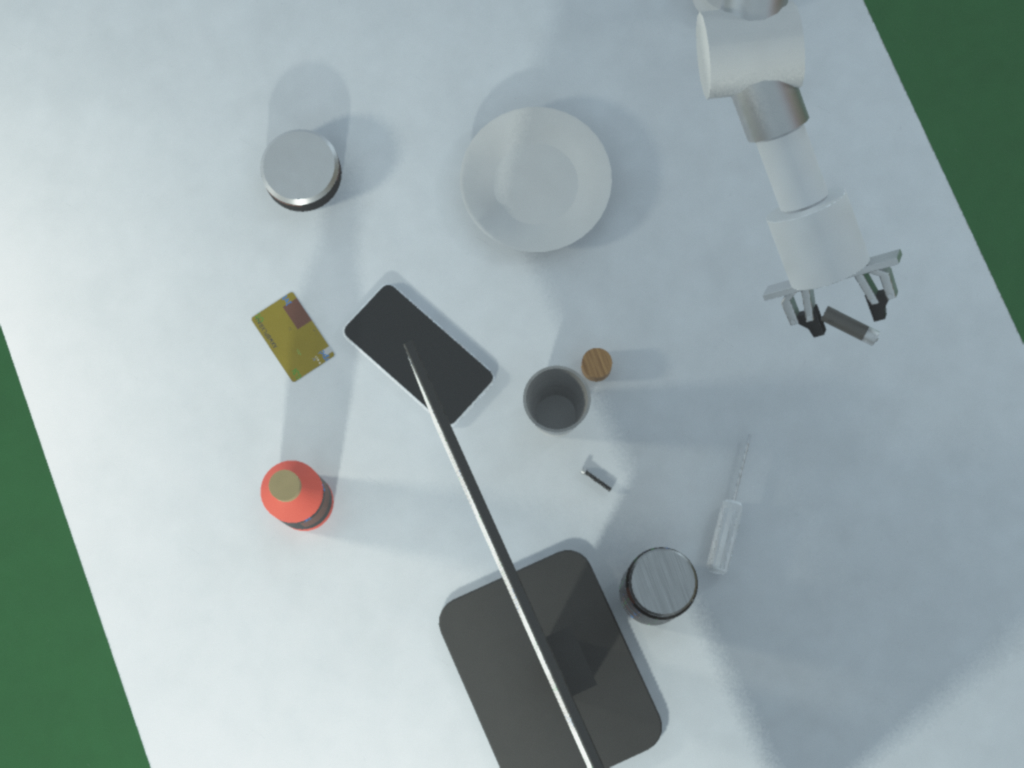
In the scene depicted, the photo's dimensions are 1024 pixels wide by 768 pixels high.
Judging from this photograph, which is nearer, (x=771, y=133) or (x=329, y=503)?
(x=771, y=133)

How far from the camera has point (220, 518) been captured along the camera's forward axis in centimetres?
169.0

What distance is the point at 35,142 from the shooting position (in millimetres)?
1773

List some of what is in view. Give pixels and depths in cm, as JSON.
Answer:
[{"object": "bottle", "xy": [297, 495], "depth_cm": 156.0}, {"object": "can", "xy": [301, 170], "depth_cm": 172.5}]

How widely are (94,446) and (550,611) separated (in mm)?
514

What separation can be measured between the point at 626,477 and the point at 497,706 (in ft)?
0.894

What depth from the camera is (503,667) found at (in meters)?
1.646

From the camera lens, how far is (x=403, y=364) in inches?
67.32

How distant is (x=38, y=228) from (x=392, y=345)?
412mm

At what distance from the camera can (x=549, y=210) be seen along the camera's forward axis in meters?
1.744

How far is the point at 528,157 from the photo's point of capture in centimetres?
175.6

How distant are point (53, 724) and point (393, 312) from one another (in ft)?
3.706

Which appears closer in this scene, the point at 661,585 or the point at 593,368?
the point at 661,585

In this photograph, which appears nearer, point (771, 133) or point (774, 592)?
point (771, 133)

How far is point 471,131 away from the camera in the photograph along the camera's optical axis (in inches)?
69.56

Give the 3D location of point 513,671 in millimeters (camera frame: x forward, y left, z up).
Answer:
(1645, -2, -294)

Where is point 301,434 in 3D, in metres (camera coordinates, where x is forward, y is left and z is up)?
(1.706, 0.223, -0.054)

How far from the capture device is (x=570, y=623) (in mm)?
1653
